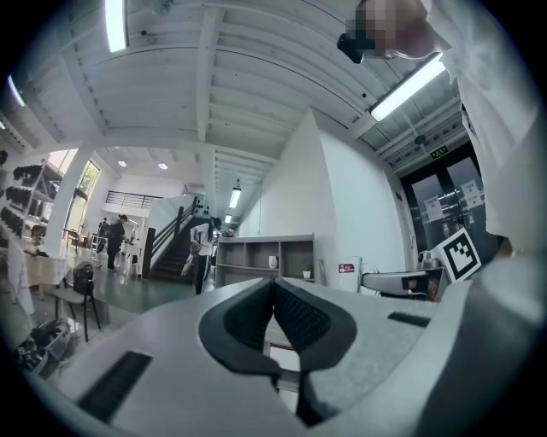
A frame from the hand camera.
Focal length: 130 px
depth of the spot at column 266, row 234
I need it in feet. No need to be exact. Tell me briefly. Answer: Approximately 7ft.
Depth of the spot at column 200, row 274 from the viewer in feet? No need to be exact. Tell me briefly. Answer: The spot at column 200, row 274 sits about 6ft away.
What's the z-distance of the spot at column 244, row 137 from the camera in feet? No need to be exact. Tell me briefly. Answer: Looks like 6ft.
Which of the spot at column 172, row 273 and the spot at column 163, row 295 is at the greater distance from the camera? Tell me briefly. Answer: Farther: the spot at column 172, row 273
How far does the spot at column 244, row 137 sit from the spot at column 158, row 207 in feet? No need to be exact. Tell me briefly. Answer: Around 11ft, point to point.
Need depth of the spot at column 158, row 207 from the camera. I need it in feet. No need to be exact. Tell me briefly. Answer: Estimated at 10ft.
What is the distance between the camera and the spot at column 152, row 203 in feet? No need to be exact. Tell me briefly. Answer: Its depth is about 9ft.
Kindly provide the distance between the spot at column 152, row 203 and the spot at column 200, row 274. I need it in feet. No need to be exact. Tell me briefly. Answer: I get 8ft.
